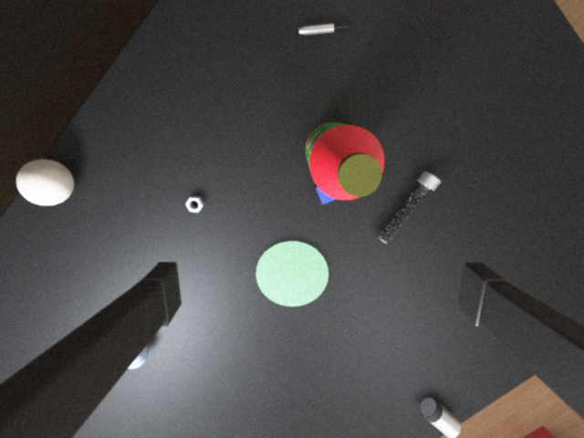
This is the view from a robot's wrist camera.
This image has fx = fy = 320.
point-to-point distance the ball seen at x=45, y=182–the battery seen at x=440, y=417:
643 mm
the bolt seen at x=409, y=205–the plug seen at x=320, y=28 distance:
236 mm
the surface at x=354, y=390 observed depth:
529 mm
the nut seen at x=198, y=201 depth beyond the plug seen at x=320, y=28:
61 mm
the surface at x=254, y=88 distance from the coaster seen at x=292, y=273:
251 mm
